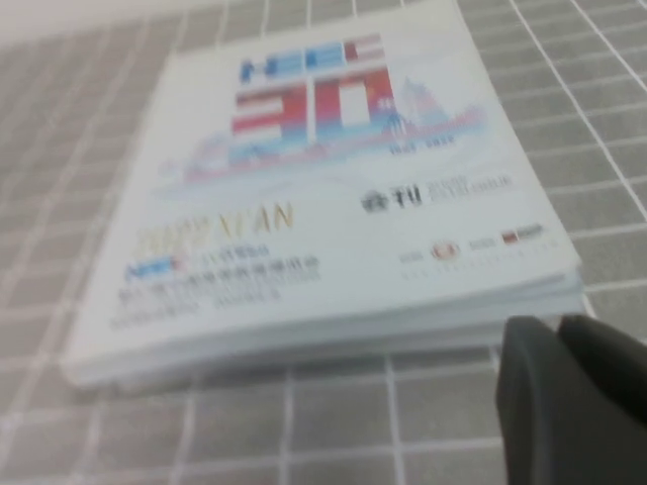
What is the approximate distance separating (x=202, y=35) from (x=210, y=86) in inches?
10.38

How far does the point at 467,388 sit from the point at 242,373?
10.1 cm

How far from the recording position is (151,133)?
1.193 ft

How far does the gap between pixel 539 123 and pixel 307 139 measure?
0.159 m

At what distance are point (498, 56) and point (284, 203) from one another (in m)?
0.265

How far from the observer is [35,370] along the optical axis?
1.029 feet

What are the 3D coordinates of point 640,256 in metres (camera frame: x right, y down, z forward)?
(0.152, 0.003, 0.289)

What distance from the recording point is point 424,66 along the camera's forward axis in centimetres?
35.5

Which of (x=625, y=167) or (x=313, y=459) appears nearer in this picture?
(x=313, y=459)

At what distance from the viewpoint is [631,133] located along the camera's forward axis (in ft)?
1.180

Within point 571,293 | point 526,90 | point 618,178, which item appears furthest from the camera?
point 526,90

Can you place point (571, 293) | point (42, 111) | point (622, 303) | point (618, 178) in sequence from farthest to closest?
point (42, 111) > point (618, 178) > point (622, 303) > point (571, 293)

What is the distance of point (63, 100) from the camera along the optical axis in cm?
56.8

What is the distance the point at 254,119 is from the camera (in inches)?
13.77

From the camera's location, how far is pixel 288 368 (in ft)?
0.921

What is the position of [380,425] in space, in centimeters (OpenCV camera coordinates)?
(2.7, 7.2, 24.9)

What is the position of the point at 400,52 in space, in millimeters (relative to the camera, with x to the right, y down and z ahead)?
(52, -120, 373)

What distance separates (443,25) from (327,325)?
0.238 meters

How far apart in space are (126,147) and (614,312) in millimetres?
363

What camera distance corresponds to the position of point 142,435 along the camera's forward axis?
0.885 feet

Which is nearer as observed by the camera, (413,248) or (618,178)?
(413,248)

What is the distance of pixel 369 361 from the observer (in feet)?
0.899
